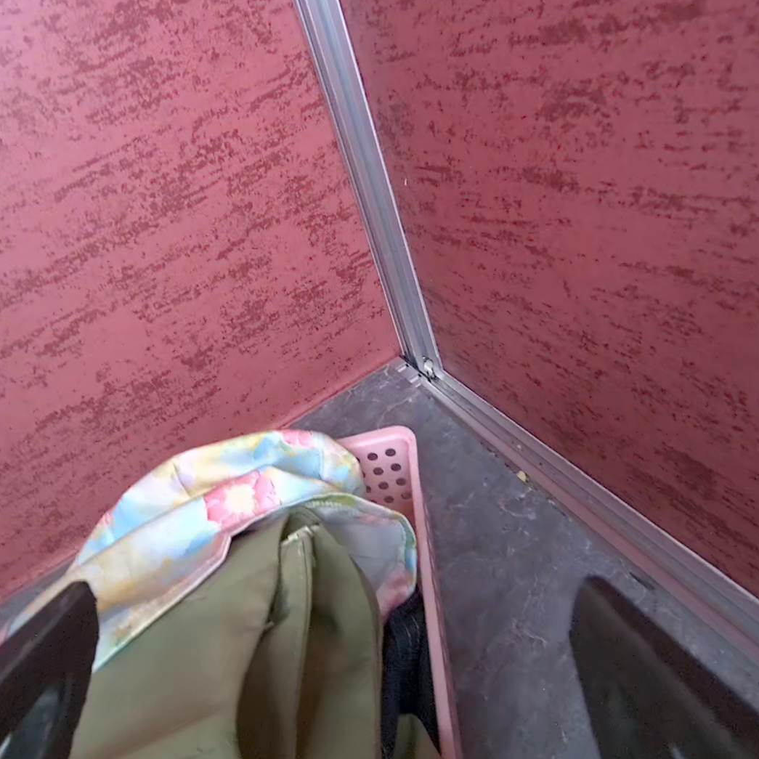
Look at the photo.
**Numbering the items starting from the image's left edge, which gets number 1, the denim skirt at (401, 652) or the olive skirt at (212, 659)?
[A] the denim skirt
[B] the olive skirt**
B

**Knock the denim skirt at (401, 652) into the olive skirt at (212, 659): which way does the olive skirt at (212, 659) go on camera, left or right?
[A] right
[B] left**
B

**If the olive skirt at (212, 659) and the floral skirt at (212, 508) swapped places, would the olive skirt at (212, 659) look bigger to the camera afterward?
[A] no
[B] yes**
A

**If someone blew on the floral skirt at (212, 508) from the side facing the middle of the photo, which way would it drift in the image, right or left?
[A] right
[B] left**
B

